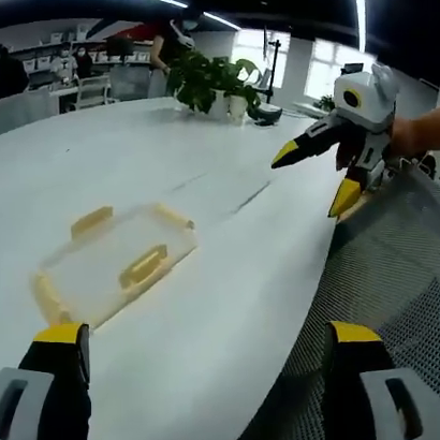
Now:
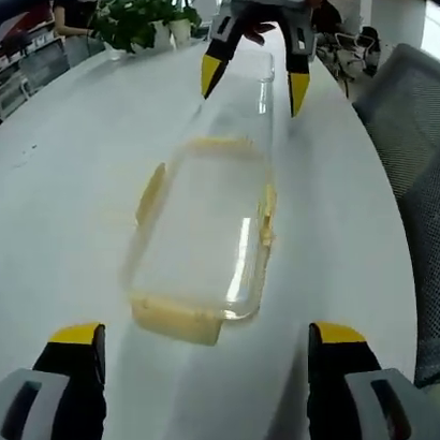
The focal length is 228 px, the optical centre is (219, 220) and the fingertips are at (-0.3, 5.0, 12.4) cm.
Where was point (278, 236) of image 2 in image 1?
[148, 294]
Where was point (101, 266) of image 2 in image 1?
[41, 248]
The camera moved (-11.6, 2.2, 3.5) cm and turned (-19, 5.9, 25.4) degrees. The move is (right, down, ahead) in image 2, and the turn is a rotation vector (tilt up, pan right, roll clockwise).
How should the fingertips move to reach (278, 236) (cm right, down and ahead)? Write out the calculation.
Same point in image 1: (148, 294)
Lens distortion: small
Without the rotation = (148, 294) rotated by (19, -5.9, -25.4) degrees = (149, 246)
Shift in x = 149 - 278 = -129 px
Pixels from centre = 149 - 219 = -70 px
Depth = (focal length * move right - pixels from centre * move ahead) / shift = (228 * (-11.6) - (-70) * 3.5) / (-129) = (-2644.8 - (-245)) / (-129) = -2399.8 / (-129) = 18.6 cm
Right of the camera ≈ 5.0 cm
Down from the camera ≈ 1.3 cm
From the fingertips = (right, down, depth) - fingertips = (5.0, 1.3, 18.6) - (-0.3, 5.0, 12.4) = (5.3, -3.7, 6.2) cm
Between the fingers? no
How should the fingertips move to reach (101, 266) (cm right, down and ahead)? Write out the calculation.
Same point in image 1: (41, 248)
Lens distortion: too large to triangulate
Depth by eye ≈ 17.8 cm
Right of the camera ≈ -10.3 cm
Down from the camera ≈ 4.0 cm
From the fingertips = (right, down, depth) - fingertips = (-10.3, 4.0, 17.8) - (-0.3, 5.0, 12.4) = (-10.0, -1.0, 5.4) cm
Between the fingers? no
